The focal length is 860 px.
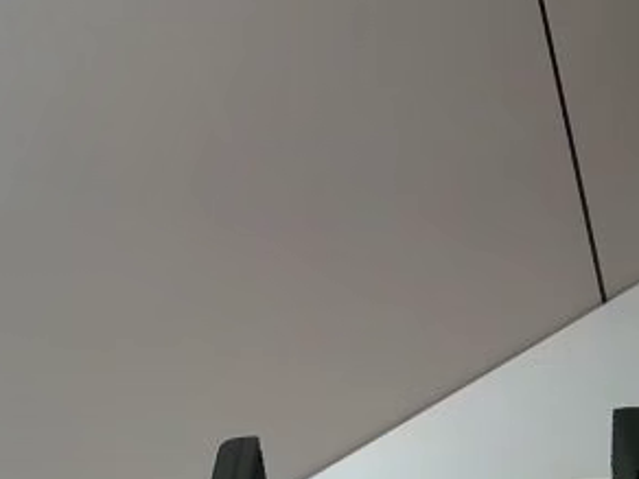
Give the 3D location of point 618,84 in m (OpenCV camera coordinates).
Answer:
(0.227, -0.118, 0.631)

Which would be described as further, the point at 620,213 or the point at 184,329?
the point at 620,213

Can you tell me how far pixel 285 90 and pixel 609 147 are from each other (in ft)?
0.90

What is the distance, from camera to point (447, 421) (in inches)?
21.89

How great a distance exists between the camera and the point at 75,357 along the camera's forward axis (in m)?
0.52

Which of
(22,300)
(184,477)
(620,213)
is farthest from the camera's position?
(620,213)

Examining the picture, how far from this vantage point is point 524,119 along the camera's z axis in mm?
605

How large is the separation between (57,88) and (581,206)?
394 mm

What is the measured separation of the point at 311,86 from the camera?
0.53 metres

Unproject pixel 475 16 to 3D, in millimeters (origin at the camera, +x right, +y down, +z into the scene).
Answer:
(105, -149, 562)

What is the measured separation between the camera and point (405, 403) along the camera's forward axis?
632mm

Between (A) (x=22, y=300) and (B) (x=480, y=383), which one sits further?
(B) (x=480, y=383)

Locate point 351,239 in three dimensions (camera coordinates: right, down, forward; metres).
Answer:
(0.022, -0.001, 0.574)

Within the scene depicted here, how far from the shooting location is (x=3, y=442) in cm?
51.7

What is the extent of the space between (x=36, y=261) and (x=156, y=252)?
0.07 metres

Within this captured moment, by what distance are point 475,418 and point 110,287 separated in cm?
24.0

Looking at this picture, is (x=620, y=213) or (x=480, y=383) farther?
(x=620, y=213)

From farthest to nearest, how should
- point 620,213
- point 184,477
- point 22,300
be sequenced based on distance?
1. point 620,213
2. point 184,477
3. point 22,300

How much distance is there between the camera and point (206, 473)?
57.9cm

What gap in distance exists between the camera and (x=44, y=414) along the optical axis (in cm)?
52.2

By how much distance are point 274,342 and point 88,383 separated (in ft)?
0.38

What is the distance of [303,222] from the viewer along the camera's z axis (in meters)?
0.56

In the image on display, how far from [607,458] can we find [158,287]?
28.5cm
